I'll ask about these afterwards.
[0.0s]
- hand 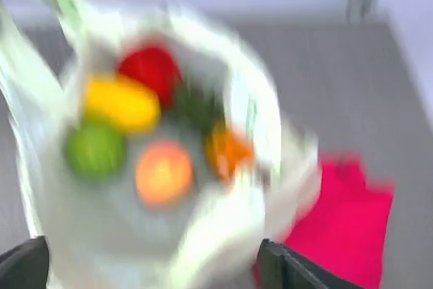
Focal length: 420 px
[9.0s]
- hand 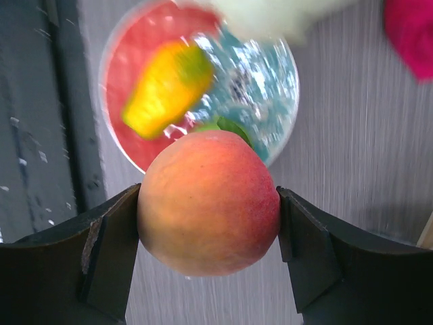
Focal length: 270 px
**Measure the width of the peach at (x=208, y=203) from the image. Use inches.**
For the peach at (x=208, y=203), the width is 2.6 in.

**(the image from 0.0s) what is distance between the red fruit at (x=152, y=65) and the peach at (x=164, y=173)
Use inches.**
A straight line from the red fruit at (x=152, y=65) to the peach at (x=164, y=173) would be 5.8 in long.

